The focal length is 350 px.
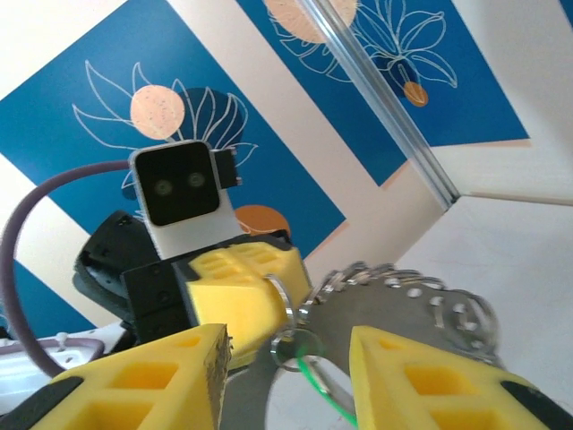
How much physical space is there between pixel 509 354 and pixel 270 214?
481mm

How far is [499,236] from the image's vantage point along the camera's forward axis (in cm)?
63.0

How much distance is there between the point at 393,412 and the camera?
0.195 feet

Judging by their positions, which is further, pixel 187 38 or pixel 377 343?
pixel 187 38

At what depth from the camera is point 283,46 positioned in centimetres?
72.6

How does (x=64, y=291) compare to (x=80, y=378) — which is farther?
(x=64, y=291)

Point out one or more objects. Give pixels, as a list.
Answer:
- green key (317, 378)

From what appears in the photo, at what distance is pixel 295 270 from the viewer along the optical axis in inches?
5.68

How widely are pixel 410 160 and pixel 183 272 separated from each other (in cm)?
77.6

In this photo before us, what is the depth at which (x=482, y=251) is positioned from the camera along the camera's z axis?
63.1 cm

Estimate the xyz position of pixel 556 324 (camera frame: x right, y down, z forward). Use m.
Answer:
(0.347, 0.140, 0.445)

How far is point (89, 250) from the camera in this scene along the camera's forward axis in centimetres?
24.3

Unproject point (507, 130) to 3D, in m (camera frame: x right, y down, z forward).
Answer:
(0.376, -0.143, 0.589)

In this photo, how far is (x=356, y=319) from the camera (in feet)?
0.397

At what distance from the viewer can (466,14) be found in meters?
0.498

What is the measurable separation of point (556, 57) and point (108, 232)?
0.553 meters

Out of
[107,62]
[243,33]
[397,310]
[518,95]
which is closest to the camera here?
[397,310]

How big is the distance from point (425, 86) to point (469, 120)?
104 mm
